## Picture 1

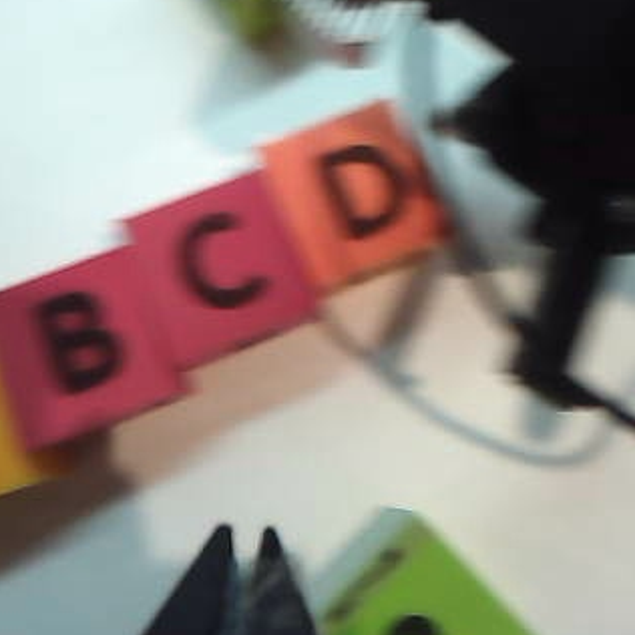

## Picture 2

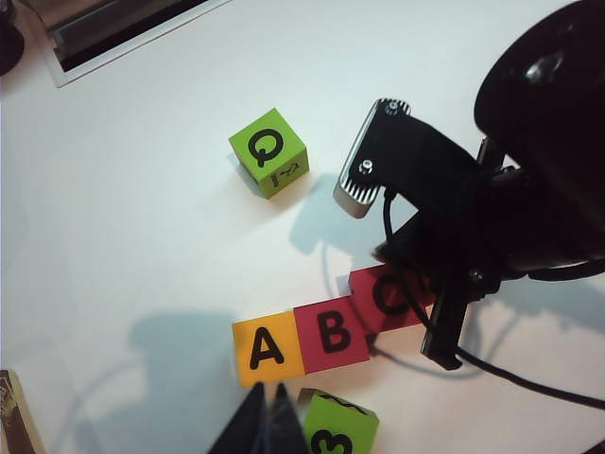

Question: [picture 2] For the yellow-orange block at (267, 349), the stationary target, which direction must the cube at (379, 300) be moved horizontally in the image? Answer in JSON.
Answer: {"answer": "left"}

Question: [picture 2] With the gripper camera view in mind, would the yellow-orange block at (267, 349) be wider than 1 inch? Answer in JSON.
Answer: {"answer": true}

